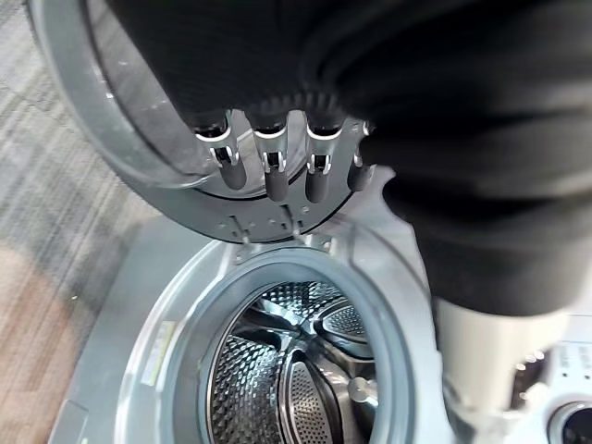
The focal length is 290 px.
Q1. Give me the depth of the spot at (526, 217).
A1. 53 millimeters

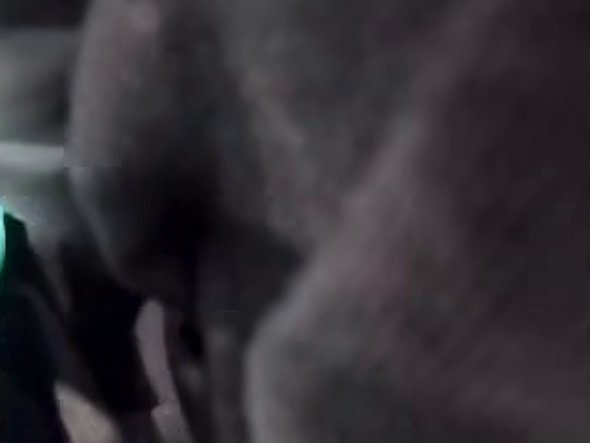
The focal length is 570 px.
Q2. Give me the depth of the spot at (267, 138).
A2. 69 millimeters

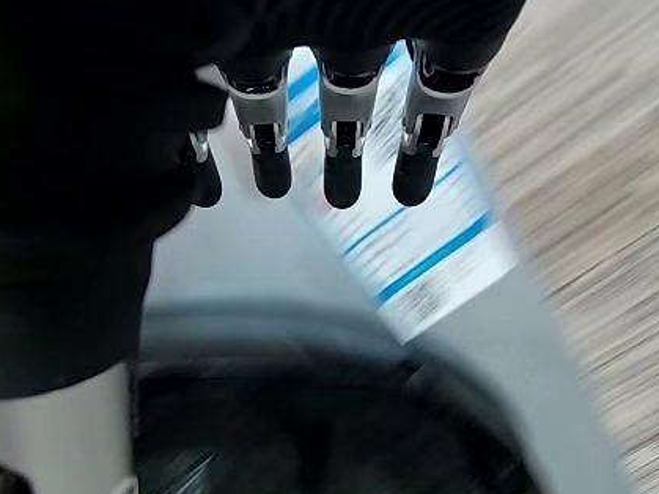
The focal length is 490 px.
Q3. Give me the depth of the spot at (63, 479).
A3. 62 millimeters

